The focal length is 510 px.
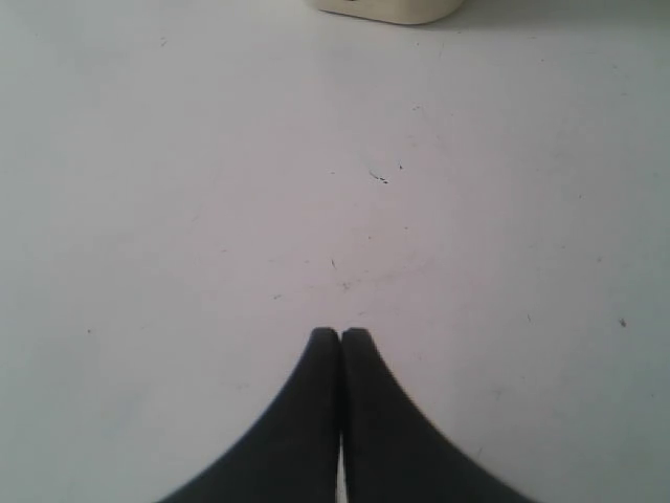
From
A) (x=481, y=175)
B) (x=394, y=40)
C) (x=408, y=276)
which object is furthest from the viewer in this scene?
(x=394, y=40)

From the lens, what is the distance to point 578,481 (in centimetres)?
21.3

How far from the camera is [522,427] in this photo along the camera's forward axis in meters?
0.23

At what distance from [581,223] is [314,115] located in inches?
7.71

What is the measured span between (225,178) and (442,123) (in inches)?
6.13

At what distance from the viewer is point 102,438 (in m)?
0.23

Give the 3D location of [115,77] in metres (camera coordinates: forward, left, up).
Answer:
(0.437, 0.183, 0.127)

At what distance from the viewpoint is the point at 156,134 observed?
0.38 meters

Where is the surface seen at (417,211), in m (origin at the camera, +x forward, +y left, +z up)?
(0.312, -0.051, 0.010)

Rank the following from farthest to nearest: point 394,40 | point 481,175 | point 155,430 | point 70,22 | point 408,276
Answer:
point 70,22 → point 394,40 → point 481,175 → point 408,276 → point 155,430

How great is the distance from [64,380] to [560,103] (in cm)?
35.3

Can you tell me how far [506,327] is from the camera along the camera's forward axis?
254 mm

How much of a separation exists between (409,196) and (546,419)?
14.6 cm

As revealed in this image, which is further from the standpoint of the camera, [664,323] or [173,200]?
[173,200]

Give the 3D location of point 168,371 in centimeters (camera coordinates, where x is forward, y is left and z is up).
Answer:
(24.9, 7.9, -6.9)

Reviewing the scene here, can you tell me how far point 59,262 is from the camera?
303 millimetres

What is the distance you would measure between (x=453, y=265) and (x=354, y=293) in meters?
0.06

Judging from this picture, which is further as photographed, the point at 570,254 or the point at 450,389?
the point at 570,254

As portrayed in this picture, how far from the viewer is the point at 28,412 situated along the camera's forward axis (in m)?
0.24

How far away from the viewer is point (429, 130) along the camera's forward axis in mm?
360

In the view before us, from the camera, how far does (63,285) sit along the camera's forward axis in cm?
29.1

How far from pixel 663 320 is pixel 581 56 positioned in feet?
0.76

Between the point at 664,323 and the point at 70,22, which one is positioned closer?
the point at 664,323
